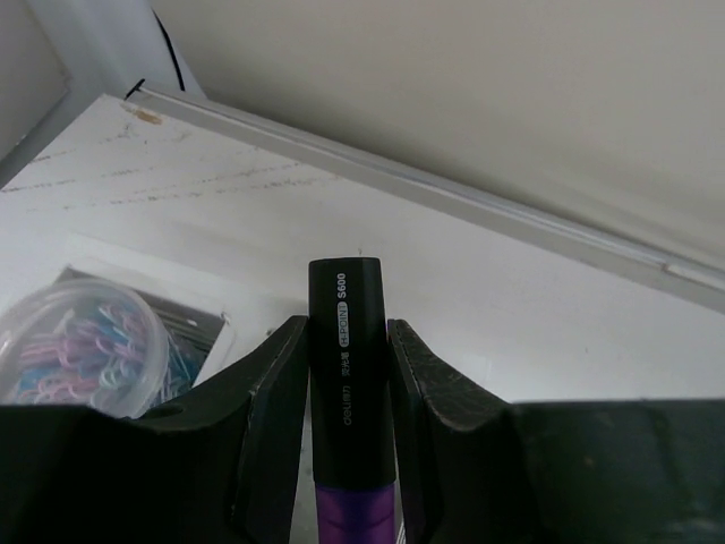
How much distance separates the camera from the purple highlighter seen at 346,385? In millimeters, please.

135 mm

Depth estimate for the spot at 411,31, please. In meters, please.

0.302 m

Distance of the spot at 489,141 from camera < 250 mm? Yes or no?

no

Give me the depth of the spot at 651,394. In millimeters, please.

295 mm

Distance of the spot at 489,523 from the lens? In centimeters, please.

4.4 cm

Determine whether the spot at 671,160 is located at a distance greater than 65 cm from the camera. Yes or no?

no

